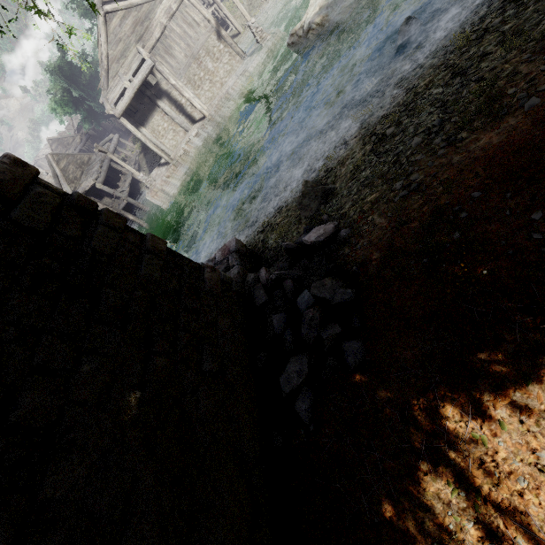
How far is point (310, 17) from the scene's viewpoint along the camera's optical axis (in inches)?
570

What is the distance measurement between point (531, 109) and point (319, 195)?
15.1ft

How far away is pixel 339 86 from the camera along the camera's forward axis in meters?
12.4

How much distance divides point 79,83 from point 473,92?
47.4 meters

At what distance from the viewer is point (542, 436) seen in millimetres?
2706

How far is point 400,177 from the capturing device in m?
5.96

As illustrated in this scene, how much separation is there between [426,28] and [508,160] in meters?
8.14

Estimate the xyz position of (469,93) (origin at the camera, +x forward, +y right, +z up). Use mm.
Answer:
(5711, 4018, 3662)

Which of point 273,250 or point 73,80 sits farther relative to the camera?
point 73,80

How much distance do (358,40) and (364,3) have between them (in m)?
1.80

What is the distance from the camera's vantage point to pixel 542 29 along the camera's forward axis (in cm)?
510

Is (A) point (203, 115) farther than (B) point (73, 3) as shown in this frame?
No

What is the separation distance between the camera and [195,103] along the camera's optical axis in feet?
70.1

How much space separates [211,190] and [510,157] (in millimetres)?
16842

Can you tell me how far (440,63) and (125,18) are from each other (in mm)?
21854

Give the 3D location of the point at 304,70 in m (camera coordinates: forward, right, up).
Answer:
(16.02, 1.84, 11.51)

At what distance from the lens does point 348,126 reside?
9.60 meters

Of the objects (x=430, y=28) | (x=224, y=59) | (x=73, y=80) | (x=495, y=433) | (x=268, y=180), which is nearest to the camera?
(x=495, y=433)

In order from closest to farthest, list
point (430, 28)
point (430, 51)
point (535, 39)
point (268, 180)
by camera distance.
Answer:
point (535, 39) → point (430, 51) → point (430, 28) → point (268, 180)

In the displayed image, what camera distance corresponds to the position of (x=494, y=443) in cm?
292

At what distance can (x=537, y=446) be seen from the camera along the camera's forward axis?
2705mm

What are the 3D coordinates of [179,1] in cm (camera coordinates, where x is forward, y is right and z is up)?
(1939, -639, 1859)
